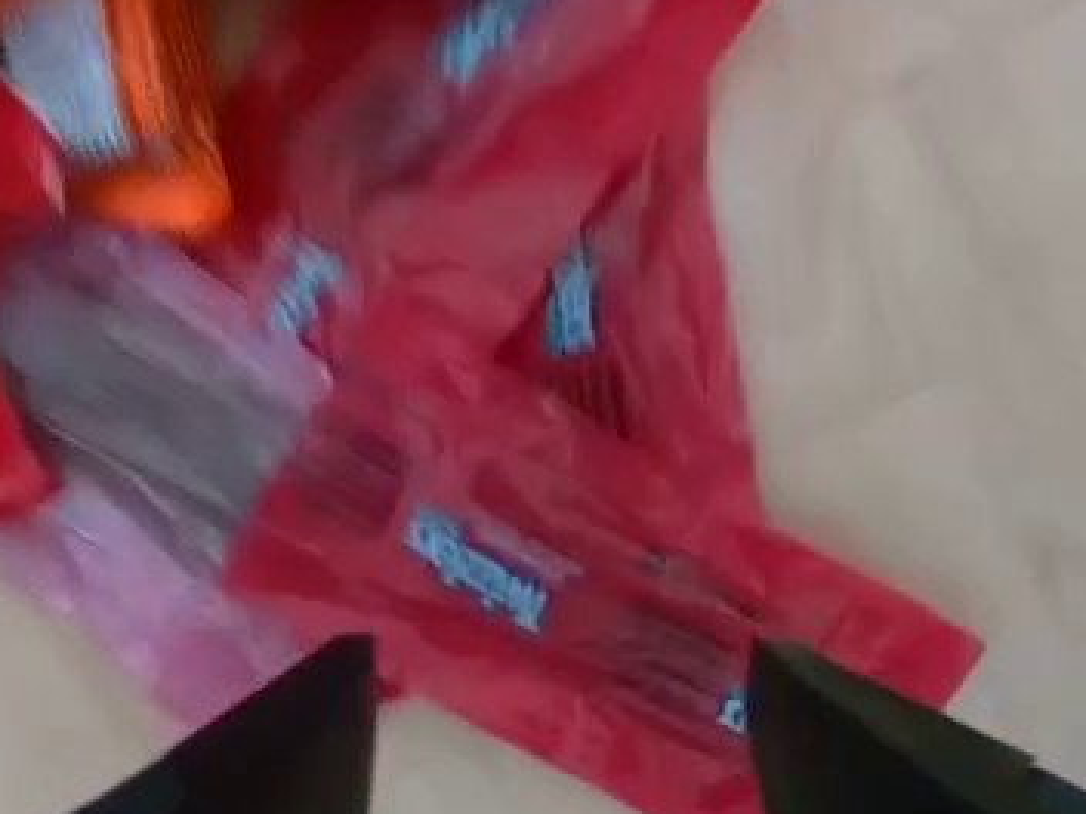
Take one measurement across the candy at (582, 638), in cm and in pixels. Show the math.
Physical span ≈ 5.0 cm
Edge pixels: (521, 745), (677, 476)
Apparent span = sqrt((677 - 521)^2 + (745 - 476)^2) = 311 px
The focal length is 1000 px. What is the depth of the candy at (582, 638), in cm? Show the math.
Depth = focal length * physical span / apparent span = 1000 * 5.0 / 311 = 16.1 cm
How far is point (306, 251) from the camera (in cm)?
15.6
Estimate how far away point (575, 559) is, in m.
0.158
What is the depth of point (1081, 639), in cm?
16.1
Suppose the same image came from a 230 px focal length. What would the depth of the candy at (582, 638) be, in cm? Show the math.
Depth = focal length * physical span / apparent span = 230 * 5.0 / 311 = 3.7 cm
